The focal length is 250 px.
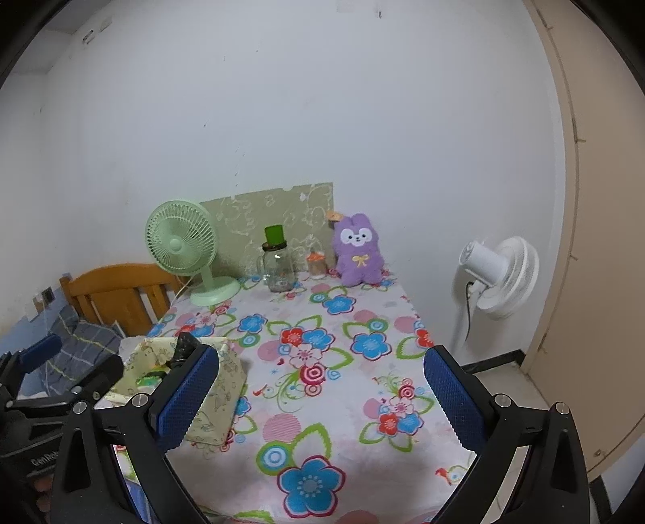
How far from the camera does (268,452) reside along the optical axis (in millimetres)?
270

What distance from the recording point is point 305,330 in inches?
20.83

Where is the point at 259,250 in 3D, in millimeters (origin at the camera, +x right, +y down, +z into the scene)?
(-201, -84, 801)

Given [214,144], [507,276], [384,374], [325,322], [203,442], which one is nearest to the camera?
[203,442]

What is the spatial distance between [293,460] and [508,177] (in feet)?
3.390

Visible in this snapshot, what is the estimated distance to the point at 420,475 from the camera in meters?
0.212

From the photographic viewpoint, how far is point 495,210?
724 mm

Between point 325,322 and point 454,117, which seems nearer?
point 325,322

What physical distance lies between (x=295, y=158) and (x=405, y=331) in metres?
0.562

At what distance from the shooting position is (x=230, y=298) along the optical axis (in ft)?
2.306

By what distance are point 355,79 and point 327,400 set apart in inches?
32.10

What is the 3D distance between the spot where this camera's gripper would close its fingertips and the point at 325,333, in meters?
0.388

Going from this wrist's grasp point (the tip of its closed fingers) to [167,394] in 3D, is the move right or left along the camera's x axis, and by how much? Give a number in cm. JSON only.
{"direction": "left", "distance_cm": 5.6}

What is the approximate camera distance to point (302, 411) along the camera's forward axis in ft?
1.101

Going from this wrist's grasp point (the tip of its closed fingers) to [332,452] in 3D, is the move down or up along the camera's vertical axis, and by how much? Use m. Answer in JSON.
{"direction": "down", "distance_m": 0.195}

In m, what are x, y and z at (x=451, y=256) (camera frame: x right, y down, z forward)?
(0.472, -0.073, 0.802)

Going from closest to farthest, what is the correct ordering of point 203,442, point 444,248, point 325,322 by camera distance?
point 203,442 < point 325,322 < point 444,248

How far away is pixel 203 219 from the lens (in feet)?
1.812

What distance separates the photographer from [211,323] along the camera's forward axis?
0.585 metres

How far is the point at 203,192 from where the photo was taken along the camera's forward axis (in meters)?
0.713

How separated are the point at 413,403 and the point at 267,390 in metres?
0.237

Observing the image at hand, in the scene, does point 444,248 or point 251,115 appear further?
point 444,248

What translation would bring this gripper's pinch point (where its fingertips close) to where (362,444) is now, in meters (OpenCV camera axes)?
(0.055, 0.187, 0.144)

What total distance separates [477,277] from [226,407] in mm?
748

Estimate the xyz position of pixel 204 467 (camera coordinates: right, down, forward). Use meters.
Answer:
(-0.160, 0.265, 0.239)

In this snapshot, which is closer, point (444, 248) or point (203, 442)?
point (203, 442)

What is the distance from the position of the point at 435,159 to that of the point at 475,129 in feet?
0.685
